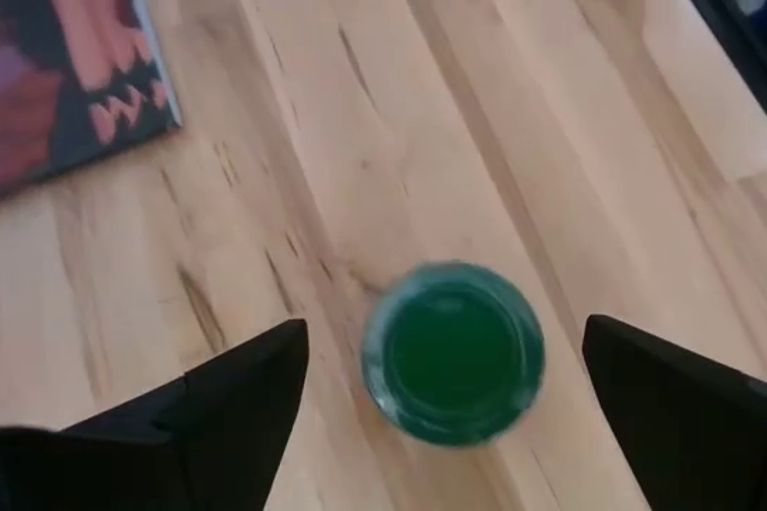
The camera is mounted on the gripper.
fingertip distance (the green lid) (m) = 0.002
